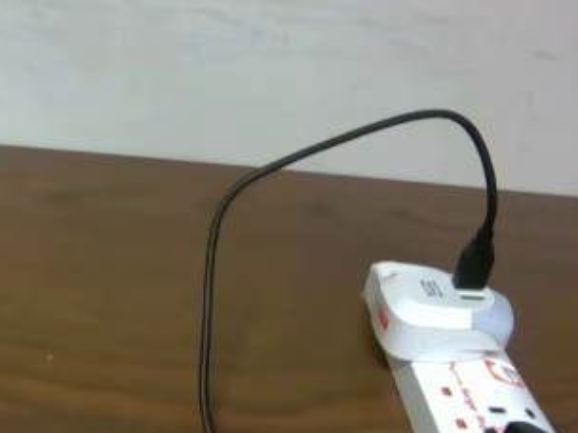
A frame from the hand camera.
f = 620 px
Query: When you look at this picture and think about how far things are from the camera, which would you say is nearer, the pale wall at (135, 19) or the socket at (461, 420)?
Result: the socket
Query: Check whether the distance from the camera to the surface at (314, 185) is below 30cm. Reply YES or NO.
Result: NO
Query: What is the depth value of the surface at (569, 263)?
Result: 53.6cm
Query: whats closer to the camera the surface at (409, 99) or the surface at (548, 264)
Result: the surface at (548, 264)
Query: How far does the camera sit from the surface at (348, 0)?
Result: 56.8cm
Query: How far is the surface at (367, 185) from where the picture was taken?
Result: 61.6cm
